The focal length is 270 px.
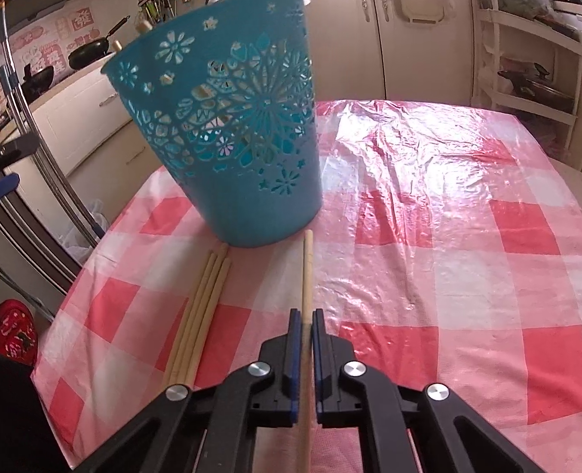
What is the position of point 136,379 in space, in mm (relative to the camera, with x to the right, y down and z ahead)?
(-106, 93, 136)

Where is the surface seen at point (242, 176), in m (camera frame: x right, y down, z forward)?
(-0.028, -0.035, 0.148)

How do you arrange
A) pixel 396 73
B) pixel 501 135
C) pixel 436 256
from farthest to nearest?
pixel 396 73, pixel 501 135, pixel 436 256

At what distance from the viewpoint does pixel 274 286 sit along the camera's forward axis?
0.167m

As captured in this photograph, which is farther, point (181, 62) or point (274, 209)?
point (274, 209)

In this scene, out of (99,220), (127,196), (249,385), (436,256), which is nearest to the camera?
(249,385)

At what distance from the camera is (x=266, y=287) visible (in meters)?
0.168

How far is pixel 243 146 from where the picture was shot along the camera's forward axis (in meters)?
0.135

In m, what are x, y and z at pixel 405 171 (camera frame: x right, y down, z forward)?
(0.101, -0.060, 0.216)

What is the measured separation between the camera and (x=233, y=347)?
0.469 ft

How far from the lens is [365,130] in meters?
0.282

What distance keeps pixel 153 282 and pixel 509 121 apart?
0.457 m

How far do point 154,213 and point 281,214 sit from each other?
17.3 centimetres

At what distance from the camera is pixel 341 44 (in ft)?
2.733

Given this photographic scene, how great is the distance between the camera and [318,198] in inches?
7.90

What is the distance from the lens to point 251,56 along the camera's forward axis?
0.103 metres

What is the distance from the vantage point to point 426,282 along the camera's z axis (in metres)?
0.140

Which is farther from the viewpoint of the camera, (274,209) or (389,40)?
(389,40)

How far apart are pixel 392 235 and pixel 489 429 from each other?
142 mm

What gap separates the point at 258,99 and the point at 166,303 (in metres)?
0.152

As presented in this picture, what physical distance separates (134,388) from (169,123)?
164 millimetres

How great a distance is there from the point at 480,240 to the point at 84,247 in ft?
2.924
